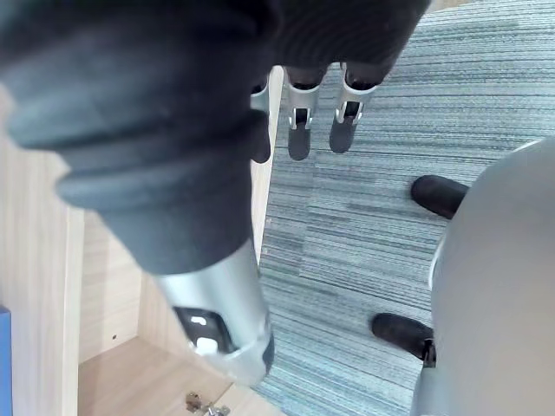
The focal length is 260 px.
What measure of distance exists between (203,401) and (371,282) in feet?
1.556

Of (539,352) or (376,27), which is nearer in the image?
(376,27)

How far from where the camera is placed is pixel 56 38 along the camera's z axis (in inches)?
1.43

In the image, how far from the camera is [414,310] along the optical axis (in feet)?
1.832

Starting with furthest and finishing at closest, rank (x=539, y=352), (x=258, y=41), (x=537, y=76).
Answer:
(x=537, y=76)
(x=539, y=352)
(x=258, y=41)

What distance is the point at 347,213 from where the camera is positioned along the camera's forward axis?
0.609 m

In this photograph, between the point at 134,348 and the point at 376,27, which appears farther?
the point at 134,348

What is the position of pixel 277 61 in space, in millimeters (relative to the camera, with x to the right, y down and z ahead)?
(2, -41, 68)

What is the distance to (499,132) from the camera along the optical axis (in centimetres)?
48.4

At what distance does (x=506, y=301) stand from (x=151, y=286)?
2.697 ft

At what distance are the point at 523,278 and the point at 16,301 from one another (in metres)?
0.495

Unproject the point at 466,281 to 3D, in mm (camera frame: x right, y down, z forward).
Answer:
(83, 26, 109)

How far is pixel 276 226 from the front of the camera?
69.0 centimetres

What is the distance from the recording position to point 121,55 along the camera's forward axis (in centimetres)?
3.7

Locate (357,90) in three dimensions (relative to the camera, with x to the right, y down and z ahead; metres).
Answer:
(0.045, -0.065, 0.134)

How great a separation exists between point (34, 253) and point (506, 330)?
43.7 cm

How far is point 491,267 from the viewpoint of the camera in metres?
0.097

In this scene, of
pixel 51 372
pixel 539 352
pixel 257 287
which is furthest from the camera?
pixel 51 372

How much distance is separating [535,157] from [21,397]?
588 mm

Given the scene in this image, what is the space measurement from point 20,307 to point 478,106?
0.809 metres

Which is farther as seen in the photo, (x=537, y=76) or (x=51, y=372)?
(x=537, y=76)

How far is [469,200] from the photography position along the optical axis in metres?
0.133

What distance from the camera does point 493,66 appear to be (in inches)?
18.99
